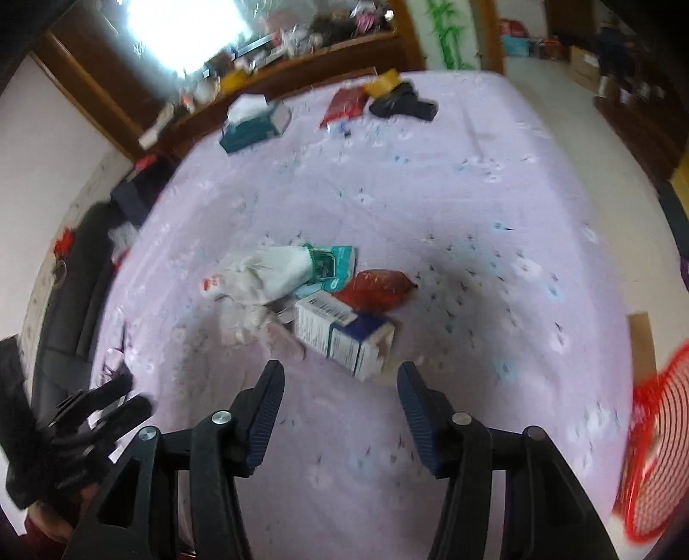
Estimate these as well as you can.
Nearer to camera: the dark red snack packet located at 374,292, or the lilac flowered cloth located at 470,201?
the dark red snack packet
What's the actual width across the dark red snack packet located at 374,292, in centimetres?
3.7 cm
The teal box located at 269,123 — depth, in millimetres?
422 mm
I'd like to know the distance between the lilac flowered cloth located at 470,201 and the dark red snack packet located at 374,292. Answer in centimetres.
15.6 cm
